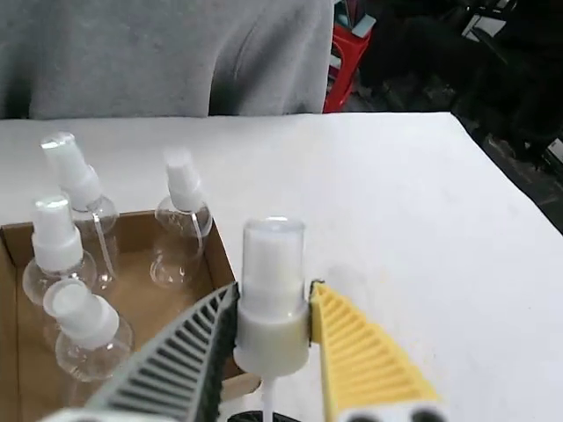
relative depth pixel column 471, row 229 wrt pixel column 262, row 365:
0.409 m.
pixel column 477, row 17 observed depth:
1.600 m.
measured depth of pixel column 441, row 33:
1.580 m.
point-to-point distance pixel column 477, row 17–pixel column 441, row 33:
0.174 m.
farther of pixel column 444, row 62 and pixel column 60, row 68:
Pixel column 444, row 62.
